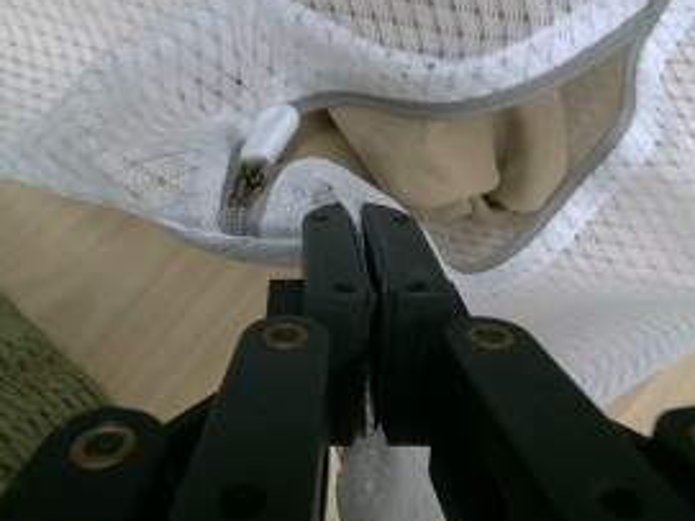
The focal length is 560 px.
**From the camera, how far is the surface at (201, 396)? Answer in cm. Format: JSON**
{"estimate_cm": 21.9}

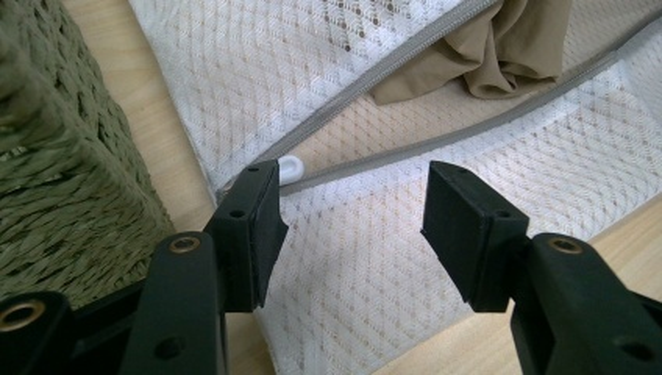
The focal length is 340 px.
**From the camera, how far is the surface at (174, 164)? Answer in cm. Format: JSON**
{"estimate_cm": 14.5}

